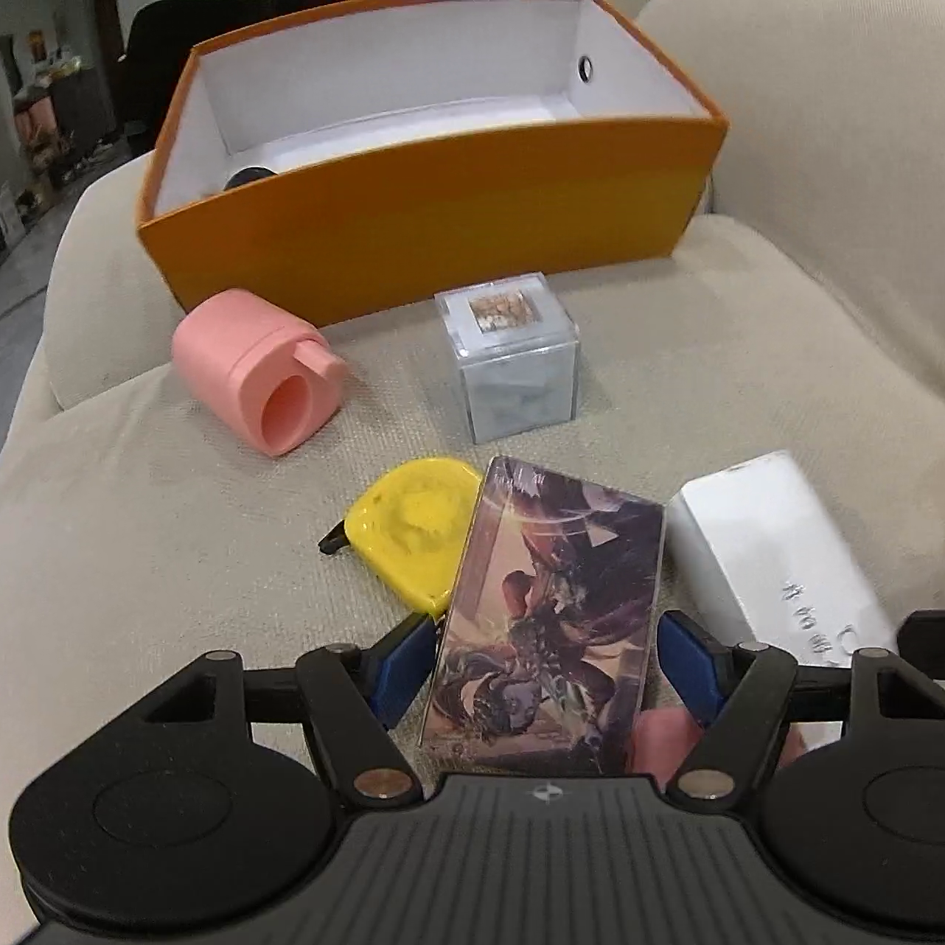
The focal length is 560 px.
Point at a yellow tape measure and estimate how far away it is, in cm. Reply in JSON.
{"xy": [412, 535], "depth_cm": 19.4}
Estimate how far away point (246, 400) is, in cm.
20.1
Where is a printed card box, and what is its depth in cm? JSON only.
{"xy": [552, 612], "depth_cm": 14.7}
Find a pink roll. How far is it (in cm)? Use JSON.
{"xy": [261, 369], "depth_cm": 20.2}
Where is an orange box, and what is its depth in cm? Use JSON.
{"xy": [427, 207], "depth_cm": 24.0}
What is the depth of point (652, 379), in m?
0.273
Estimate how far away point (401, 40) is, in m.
0.300
